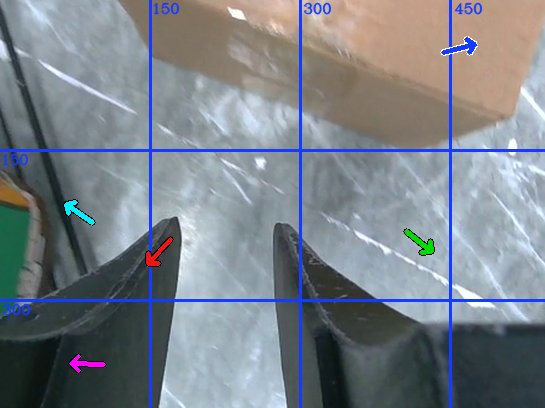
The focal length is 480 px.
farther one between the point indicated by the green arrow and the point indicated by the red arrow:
The point indicated by the green arrow
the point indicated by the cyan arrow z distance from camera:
26.2 centimeters
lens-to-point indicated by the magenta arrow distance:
6.0 centimeters
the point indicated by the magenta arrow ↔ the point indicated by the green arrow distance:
24.1 centimeters
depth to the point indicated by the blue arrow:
16.9 centimeters
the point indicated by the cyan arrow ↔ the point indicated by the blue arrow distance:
21.7 centimeters
